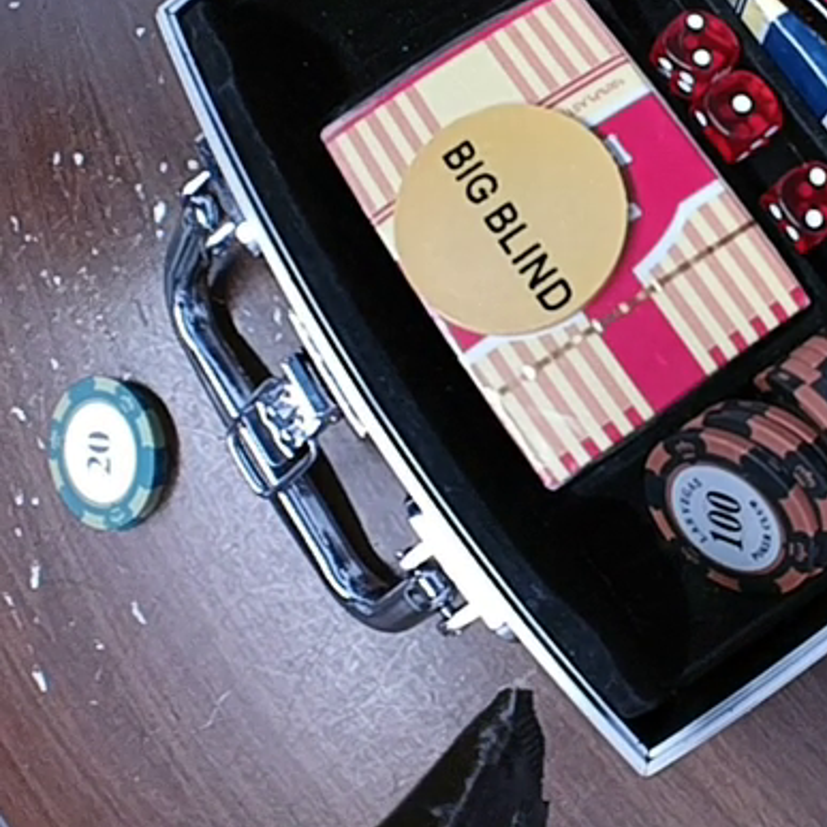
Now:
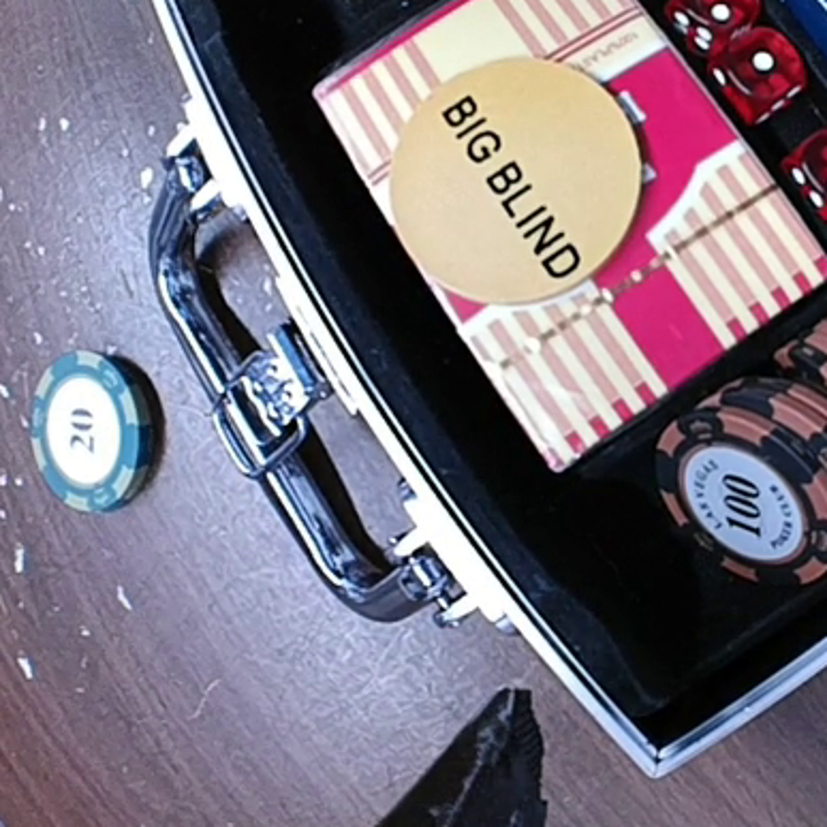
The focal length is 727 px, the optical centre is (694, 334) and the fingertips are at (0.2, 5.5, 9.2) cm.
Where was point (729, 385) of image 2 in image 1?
[711, 408]
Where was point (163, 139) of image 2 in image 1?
[176, 176]
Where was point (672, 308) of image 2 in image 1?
[657, 337]
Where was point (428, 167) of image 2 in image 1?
[430, 208]
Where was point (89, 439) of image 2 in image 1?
[106, 461]
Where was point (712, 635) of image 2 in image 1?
[699, 642]
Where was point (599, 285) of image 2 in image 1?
[589, 316]
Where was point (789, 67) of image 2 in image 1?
[767, 108]
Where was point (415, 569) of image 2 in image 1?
[420, 581]
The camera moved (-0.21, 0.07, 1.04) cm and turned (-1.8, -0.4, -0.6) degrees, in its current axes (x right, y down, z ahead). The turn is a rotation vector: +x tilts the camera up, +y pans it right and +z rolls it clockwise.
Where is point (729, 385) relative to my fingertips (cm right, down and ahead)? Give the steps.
Match in image 1: (711, 408)
Lens distortion: small
Without the rotation = (711, 408) rotated by (1.8, 0.4, 0.6) degrees = (715, 385)
Disparity in x = 715 - 729 = -14 px
Pixels from centre = 715 - 694 = 21 px
Depth = (focal length * move right - pixels from centre * move ahead) / disparity = (727 * (-0.21) - 21 * 1.04) / (-14) = (-152.67 - 21.84) / (-14) = -174.51 / (-14) = 12.5 cm
Right of the camera = (x - centre x) * depth / focal length = (729 - 694) * 12.5 / 727 = 0.6 cm
Down from the camera = (y - centre y) * depth / focal length = (385 - 334) * 12.5 / 727 = 0.9 cm
Offset = (right, down, depth) - fingertips = (0.6, 0.9, 12.5) - (0.2, 5.5, 9.2) = (0.4, -4.6, 3.3) cm
Between the fingers? no
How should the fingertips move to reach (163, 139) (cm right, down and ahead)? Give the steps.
Match in image 1: (176, 176)
Lens distortion: too large to triangulate
Depth ≈ 14.6 cm
Right of the camera ≈ -13.5 cm
Down from the camera ≈ -5.0 cm
Offset = (right, down, depth) - fingertips = (-13.5, -5.0, 14.6) - (0.2, 5.5, 9.2) = (-13.7, -10.5, 5.4) cm
Between the fingers? no
